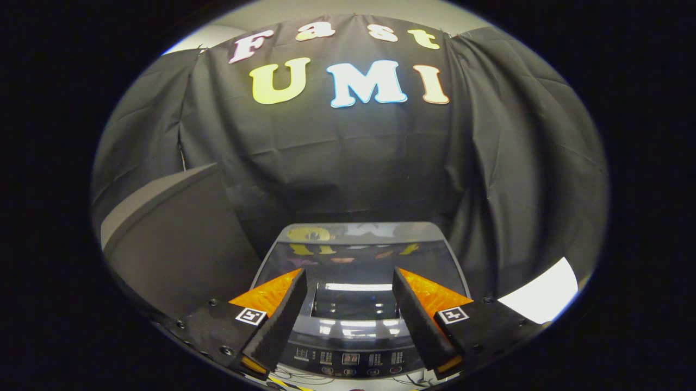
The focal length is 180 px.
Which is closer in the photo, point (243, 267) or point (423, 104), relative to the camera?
point (243, 267)

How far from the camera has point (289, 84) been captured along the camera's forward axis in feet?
2.106

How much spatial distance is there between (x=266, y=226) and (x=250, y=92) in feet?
2.803

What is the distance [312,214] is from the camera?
2.938 ft

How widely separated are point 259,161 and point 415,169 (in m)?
0.777

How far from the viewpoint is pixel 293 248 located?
1.124 ft

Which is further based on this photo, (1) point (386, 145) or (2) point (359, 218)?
(2) point (359, 218)

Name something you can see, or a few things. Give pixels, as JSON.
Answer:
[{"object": "pale ceiling", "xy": [348, 7]}, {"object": "top-loading washing machine", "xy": [353, 320]}, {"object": "grey panel", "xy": [174, 239]}]

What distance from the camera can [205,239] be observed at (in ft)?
0.681

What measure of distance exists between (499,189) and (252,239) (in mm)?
1348

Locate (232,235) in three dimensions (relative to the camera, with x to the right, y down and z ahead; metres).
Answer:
(-0.243, 0.075, 0.294)

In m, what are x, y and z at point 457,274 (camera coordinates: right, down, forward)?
(0.181, 0.144, 0.249)

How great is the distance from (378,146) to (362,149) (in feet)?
0.235

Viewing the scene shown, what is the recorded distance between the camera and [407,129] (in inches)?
29.39

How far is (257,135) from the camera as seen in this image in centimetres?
72.3

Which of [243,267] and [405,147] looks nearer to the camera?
[243,267]

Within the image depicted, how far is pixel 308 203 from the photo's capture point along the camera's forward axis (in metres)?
0.871

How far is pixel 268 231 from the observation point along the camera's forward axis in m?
0.929
